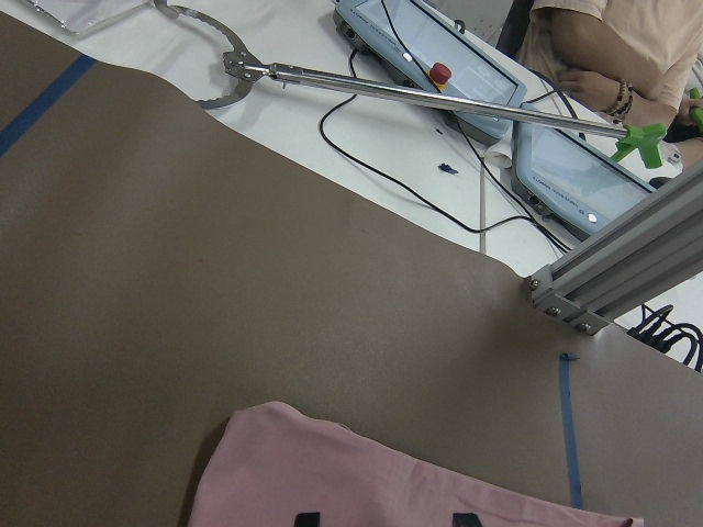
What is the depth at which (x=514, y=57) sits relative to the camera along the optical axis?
50.90 inches

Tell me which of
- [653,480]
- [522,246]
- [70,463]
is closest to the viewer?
[70,463]

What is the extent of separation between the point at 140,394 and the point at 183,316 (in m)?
0.047

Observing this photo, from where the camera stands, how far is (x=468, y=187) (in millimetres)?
668

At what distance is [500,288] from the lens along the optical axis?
0.409 m

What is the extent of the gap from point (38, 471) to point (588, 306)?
37.2 centimetres

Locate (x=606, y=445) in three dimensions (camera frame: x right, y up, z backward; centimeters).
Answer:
(18.5, -13.0, -37.0)

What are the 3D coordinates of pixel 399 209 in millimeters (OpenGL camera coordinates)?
(54, 65, -580)

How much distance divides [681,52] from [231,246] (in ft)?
4.395

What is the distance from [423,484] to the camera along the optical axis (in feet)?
0.926

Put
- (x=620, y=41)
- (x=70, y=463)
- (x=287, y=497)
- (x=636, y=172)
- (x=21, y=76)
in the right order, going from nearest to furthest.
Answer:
(x=70, y=463), (x=287, y=497), (x=21, y=76), (x=636, y=172), (x=620, y=41)

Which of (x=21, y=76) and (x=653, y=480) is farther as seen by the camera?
(x=653, y=480)

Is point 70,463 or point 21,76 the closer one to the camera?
point 70,463

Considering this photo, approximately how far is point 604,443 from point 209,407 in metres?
0.286

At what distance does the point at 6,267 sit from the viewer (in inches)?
9.49

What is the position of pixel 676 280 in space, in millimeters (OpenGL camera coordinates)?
(231, -10, -364)

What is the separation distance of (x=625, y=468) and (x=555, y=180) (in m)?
0.479

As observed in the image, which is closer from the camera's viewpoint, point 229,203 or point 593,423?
point 229,203

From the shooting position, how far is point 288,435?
0.856ft

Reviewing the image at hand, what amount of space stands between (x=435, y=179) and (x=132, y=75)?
1.290 feet

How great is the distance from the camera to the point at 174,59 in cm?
53.3

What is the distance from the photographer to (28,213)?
0.260m

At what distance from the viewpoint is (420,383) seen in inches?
12.60
